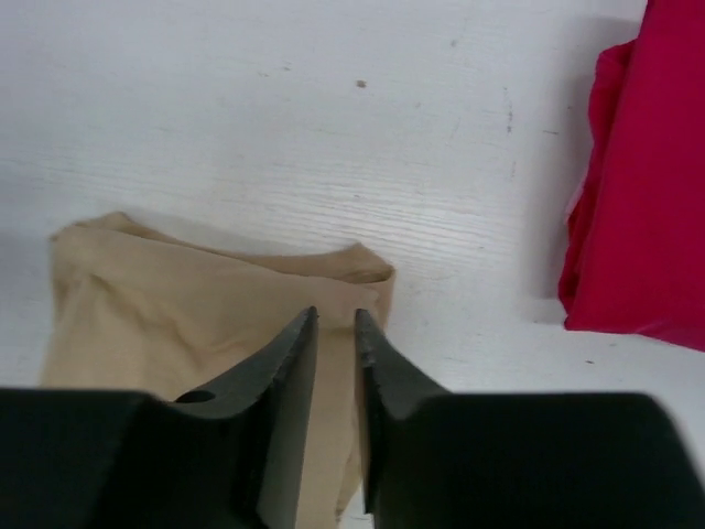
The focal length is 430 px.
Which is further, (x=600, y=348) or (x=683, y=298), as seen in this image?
(x=600, y=348)

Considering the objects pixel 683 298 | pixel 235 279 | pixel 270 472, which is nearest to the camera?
pixel 270 472

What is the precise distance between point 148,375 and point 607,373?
34.1 centimetres

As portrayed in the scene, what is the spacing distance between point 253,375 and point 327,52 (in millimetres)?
287

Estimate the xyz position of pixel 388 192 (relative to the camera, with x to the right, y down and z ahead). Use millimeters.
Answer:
(26, -58, 317)

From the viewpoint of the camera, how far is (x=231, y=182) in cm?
31.6

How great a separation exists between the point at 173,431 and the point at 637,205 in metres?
0.279

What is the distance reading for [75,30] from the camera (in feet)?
1.023

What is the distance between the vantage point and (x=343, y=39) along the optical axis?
1.025 feet

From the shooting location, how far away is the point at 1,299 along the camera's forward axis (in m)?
0.320

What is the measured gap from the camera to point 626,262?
0.816 ft

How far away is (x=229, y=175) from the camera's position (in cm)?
31.6

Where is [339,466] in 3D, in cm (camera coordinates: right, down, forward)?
(-0.9, 13.9, 30.5)

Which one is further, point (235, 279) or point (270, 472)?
point (235, 279)

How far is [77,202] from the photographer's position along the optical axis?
1.039 feet

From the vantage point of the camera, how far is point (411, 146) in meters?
0.315

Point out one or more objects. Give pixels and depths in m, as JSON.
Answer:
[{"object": "tan shirt", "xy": [164, 299], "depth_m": 0.311}, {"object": "red shirt", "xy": [644, 175], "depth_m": 0.244}]

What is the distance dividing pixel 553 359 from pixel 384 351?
262mm
